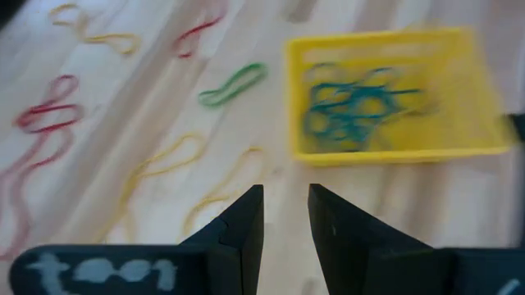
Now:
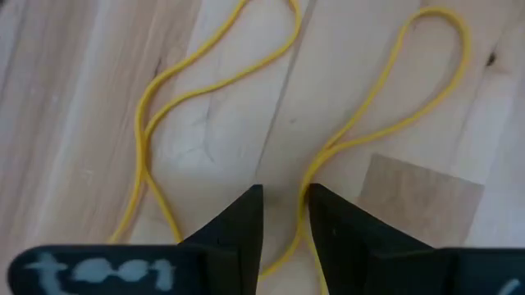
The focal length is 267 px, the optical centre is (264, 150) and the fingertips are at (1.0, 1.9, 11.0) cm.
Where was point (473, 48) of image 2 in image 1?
[268, 166]
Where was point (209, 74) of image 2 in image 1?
[162, 164]
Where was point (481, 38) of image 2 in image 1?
[272, 163]
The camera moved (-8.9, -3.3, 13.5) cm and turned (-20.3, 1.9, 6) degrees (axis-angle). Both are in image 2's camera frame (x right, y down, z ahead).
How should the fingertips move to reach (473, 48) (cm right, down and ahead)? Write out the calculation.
Same point in image 1: (268, 166)
Lens distortion: small
Without the rotation = (268, 166) rotated by (20.3, -1.9, -6) degrees = (256, 69)
Parallax in x = 256 - 473 = -217 px
Pixels from centre = 256 - 264 = -8 px
Depth = (focal length * move right - pixels from centre * move ahead) / parallax = (267 * (-8.9) - (-8) * 13.5) / (-217) = (-2376.3 - (-108)) / (-217) = -2268.3 / (-217) = 10.5 cm
Right of the camera: about 8.4 cm
Down from the camera: about -4.1 cm
From the fingertips = (right, down, depth) - fingertips = (8.4, -4.1, 10.5) - (1.0, 1.9, 11.0) = (7.4, -6.0, -0.5) cm
If I closed now, would that point be between the fingertips? no
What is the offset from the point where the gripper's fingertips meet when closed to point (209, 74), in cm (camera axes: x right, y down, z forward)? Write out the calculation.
Same point in image 1: (162, 164)
Lens distortion: small
Without the rotation = (162, 164) rotated by (20.3, -1.9, -6) degrees = (144, 79)
Parallax in x = 144 - 209 = -65 px
Pixels from centre = 144 - 264 = -120 px
Depth = (focal length * move right - pixels from centre * move ahead) / parallax = (267 * (-8.9) - (-120) * 13.5) / (-65) = (-2376.3 - (-1620)) / (-65) = -756.3 / (-65) = 11.6 cm
Right of the camera = (x - centre x) * depth / focal length = (209 - 264) * 11.6 / 267 = -2.4 cm
Down from the camera = (y - centre y) * depth / focal length = (74 - 150) * 11.6 / 267 = -3.3 cm
From the fingertips = (right, down, depth) - fingertips = (-2.4, -3.3, 11.6) - (1.0, 1.9, 11.0) = (-3.4, -5.2, 0.6) cm
If I closed now, would that point be between the fingertips? no
